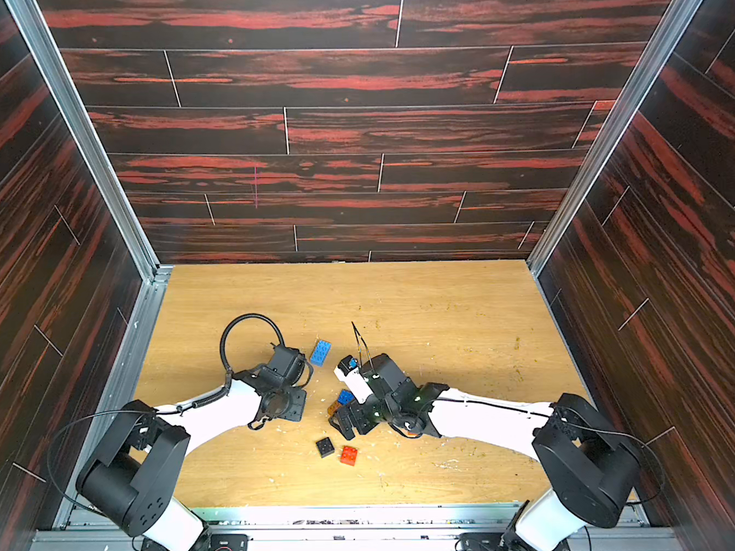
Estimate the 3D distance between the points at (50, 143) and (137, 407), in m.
0.66
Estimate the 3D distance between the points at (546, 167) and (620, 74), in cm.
21.7
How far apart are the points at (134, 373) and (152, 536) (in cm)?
56.6
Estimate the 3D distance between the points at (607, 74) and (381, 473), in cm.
95.9
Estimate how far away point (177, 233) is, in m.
1.18
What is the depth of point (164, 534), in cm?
56.2
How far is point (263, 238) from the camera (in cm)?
118.1
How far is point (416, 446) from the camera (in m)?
0.89
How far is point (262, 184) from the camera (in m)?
1.03
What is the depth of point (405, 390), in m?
0.70
